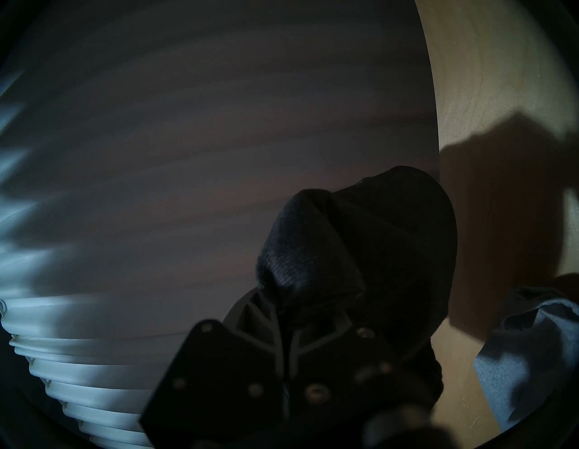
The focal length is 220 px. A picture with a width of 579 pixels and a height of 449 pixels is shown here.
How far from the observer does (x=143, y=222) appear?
0.73 m

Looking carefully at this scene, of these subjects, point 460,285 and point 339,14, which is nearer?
point 460,285

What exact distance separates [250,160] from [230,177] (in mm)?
88

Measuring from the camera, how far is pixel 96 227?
0.71 m

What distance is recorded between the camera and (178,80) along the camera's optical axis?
2.034ft

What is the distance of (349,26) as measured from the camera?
63.5 cm

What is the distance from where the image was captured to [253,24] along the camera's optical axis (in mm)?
602

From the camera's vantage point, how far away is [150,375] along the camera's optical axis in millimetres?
908

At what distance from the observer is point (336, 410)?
0.05 metres

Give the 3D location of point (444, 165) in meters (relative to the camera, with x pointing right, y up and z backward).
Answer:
(0.201, 0.073, -0.258)

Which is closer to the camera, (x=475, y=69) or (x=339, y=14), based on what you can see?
(x=475, y=69)

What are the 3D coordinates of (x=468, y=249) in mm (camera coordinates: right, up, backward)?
(224, -32, -242)

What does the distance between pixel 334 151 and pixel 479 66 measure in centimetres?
59.1

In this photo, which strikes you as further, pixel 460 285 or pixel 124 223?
pixel 124 223

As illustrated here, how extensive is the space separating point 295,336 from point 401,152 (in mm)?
875

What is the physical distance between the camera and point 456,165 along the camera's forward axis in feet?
0.78

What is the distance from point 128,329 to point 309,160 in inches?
39.93
